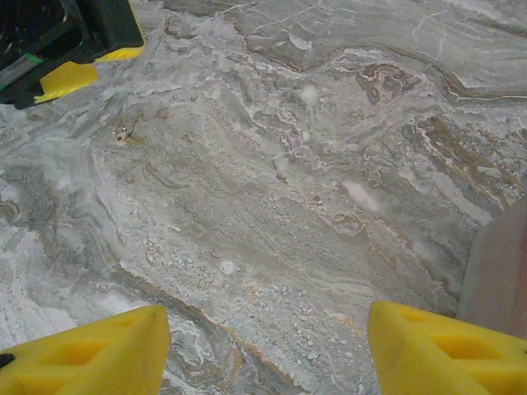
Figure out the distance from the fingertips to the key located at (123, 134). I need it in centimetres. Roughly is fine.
about 27 centimeters
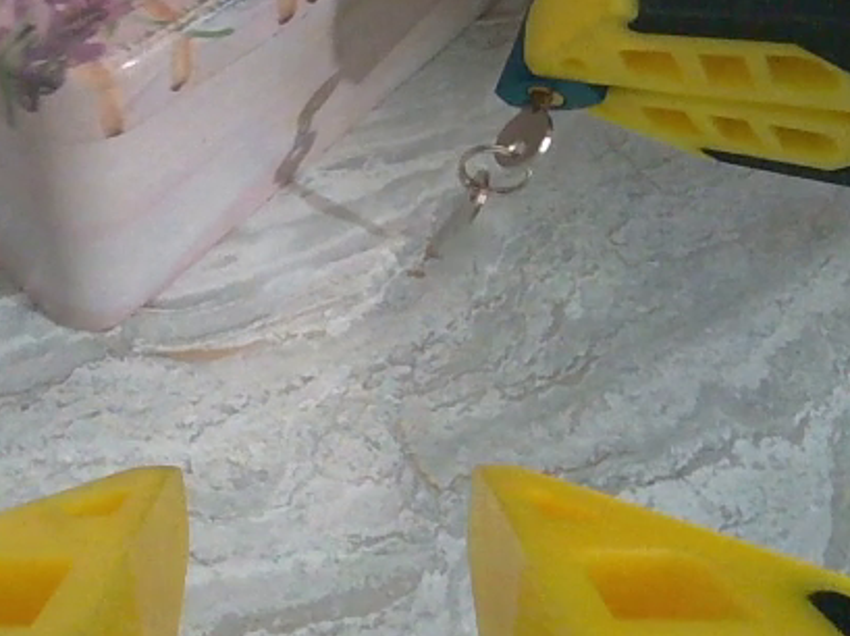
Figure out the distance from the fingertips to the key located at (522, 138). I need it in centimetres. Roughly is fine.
about 10 centimeters
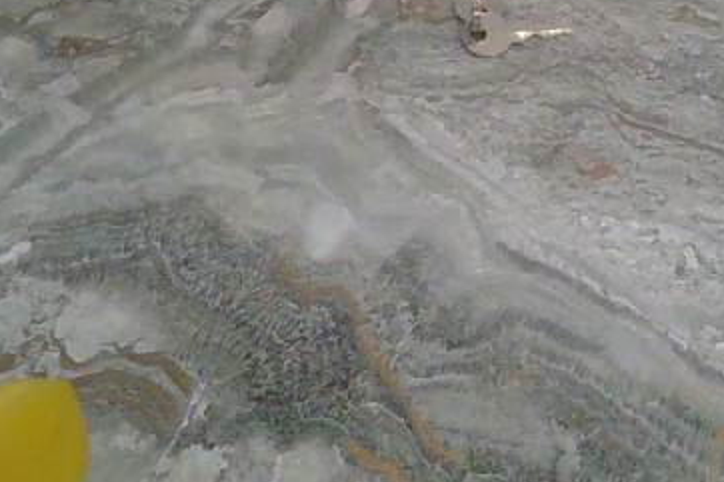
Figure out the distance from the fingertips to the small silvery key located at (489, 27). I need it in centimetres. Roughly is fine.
about 15 centimeters
